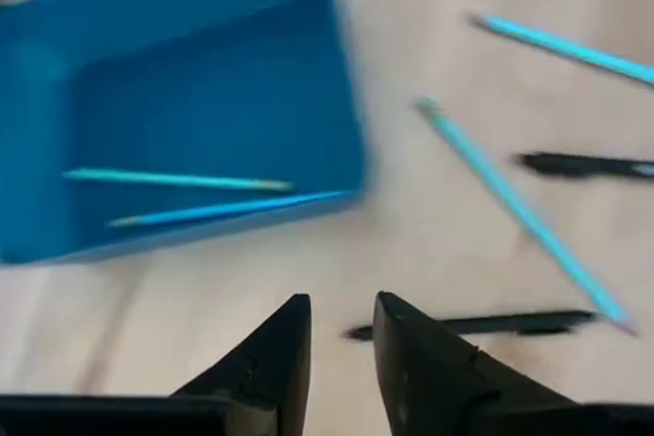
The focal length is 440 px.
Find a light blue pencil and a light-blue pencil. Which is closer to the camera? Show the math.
Light blue pencil: pixel (449, 130), depth ≈ 28.5 cm
Light-blue pencil: pixel (127, 222), depth ≈ 33.9 cm
Comparison: 28.5 < 33.9
Answer: light blue pencil
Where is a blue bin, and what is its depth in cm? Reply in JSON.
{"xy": [187, 83], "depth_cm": 34.2}
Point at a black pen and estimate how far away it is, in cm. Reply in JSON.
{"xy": [554, 164], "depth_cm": 26.3}
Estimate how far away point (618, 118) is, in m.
0.263
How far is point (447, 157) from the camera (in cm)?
28.6
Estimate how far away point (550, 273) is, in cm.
26.1
